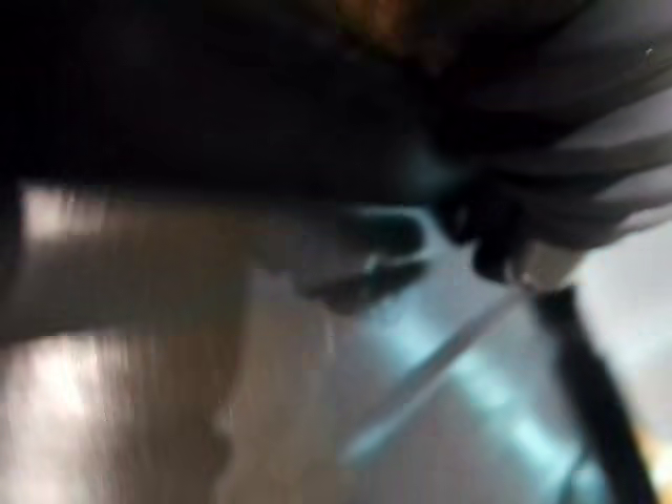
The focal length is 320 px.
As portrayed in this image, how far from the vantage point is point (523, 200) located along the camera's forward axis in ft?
0.253

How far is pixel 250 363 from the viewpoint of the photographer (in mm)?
69

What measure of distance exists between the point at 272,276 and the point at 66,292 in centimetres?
4.5

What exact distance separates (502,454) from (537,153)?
90 millimetres

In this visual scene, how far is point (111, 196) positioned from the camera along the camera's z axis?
0.213 ft

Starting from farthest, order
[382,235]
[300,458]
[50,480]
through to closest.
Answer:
1. [382,235]
2. [300,458]
3. [50,480]

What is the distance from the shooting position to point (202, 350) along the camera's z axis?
0.225 feet

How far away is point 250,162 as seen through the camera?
0.269ft

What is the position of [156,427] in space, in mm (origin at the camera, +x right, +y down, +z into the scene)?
(-40, 35, 67)

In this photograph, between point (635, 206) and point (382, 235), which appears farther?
point (382, 235)

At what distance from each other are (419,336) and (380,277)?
0.077 ft

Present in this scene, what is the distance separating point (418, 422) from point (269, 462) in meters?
0.050

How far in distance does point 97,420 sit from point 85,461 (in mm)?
15

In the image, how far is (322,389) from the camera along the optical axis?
0.249ft

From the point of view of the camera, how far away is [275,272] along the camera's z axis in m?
0.086

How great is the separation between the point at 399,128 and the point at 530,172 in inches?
1.51

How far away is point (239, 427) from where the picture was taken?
63mm

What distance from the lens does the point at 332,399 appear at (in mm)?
77

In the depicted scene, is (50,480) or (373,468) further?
(373,468)

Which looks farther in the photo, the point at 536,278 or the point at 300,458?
the point at 536,278

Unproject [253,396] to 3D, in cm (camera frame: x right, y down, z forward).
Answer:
(-1.9, 2.8, 6.6)

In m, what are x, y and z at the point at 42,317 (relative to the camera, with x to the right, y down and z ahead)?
(-0.064, 0.012, 0.066)

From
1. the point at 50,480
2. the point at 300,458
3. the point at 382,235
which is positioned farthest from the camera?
the point at 382,235
